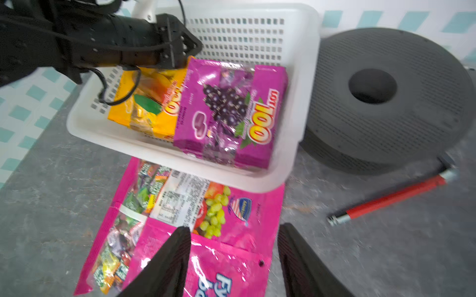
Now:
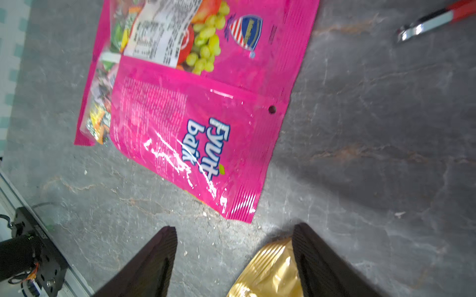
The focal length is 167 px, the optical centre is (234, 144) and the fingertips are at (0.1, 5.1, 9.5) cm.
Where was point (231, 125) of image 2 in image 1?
[233, 278]
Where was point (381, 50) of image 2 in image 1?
[321, 226]
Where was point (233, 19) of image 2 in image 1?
[233, 199]
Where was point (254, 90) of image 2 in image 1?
[248, 249]
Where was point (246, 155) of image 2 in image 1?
out of view
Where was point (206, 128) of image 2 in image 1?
[213, 284]
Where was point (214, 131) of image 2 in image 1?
[220, 285]
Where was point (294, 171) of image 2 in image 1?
out of view
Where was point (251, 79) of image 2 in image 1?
[246, 241]
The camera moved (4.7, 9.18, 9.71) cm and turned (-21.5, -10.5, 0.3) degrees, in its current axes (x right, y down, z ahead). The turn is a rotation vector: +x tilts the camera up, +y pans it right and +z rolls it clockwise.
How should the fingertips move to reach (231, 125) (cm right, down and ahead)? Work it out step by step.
Match in image 1: (233, 278)
Lens distortion: small, but non-square pixels can throw off triangulation
Estimated depth ≈ 16.5 cm
Right of the camera ≈ -0.2 cm
Down from the camera ≈ -1.7 cm
Offset = (right, down, depth) − fingertips = (-0.2, -1.7, 16.5) − (0.1, 5.1, 9.5) = (-0.3, -6.8, 7.0) cm
Would closing now pinch that exact spot? no
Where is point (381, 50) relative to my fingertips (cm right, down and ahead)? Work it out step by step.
Match in image 1: (321, 226)
Lens distortion: small, but non-square pixels can throw off triangulation
Estimated depth ≈ 13.7 cm
Right of the camera ≈ 12.1 cm
Down from the camera ≈ -7.2 cm
Offset = (right, down, depth) − fingertips = (12.1, -7.2, 13.7) − (0.1, 5.1, 9.5) = (12.0, -12.3, 4.2) cm
Would closing now pinch that exact spot? no
